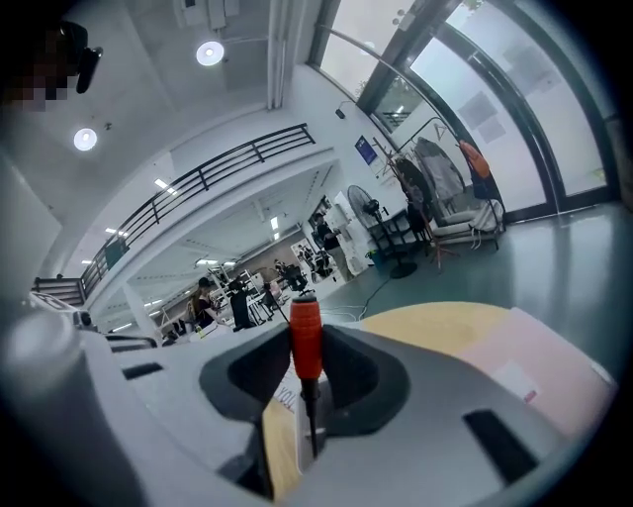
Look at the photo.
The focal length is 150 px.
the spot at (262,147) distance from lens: 2.77 metres
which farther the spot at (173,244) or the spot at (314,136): the spot at (314,136)
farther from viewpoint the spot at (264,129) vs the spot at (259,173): the spot at (264,129)
